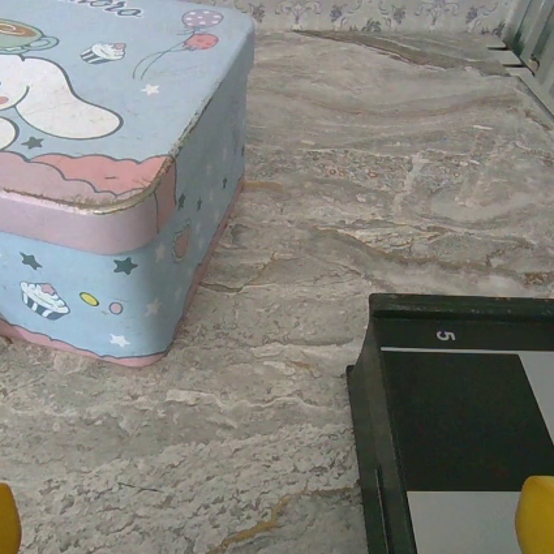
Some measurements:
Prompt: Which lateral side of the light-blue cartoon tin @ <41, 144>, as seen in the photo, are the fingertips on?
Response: Right.

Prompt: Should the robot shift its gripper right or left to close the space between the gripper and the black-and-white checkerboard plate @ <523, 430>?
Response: Right.

